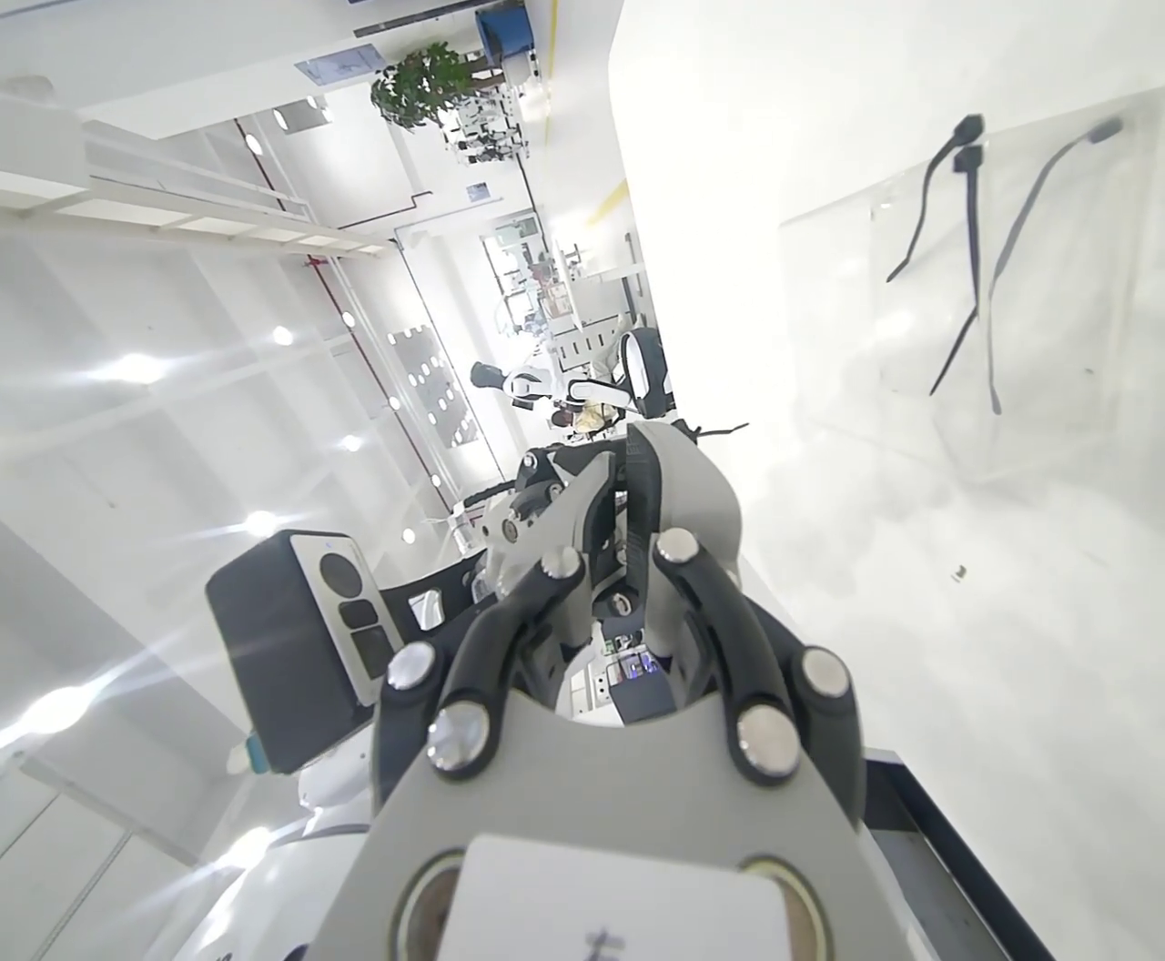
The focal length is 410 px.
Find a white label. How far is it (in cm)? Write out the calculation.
Pixel: (528, 899)
Opposite edges: (454, 898), (782, 898)
Size in pixels = 782 - 454 = 328 px
Physical size: about 3.5 cm
Distance from the camera = focal length * physical size / size in pixels = 410 * 3.5 / 328 = 4.4 cm
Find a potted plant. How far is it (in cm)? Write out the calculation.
Pixel: (434, 78)
Opposite edges: (380, 109), (472, 59)
Size in pixels = sqrt((472 - 380)^2 + (109 - 59)^2) = 105 px
Physical size: about 108.9 cm
Distance from the camera = focal length * physical size / size in pixels = 410 * 108.9 / 105 = 425.2 cm
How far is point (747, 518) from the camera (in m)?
0.461
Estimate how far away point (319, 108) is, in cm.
523.7
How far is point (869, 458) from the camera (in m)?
0.231
